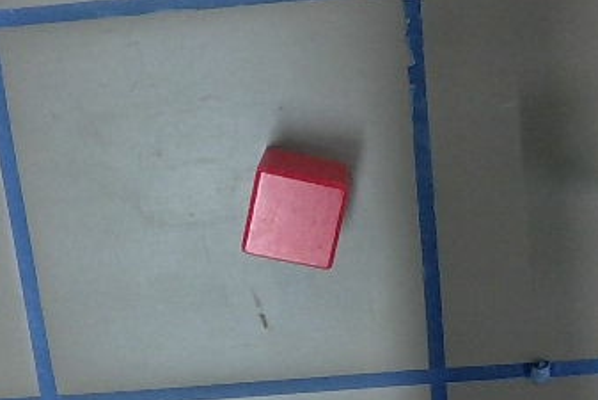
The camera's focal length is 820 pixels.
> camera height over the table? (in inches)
The camera is at 18.2 inches.
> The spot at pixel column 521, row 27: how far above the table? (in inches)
It's 0.0 inches up.
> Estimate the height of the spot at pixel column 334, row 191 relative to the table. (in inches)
It's 2.0 inches up.
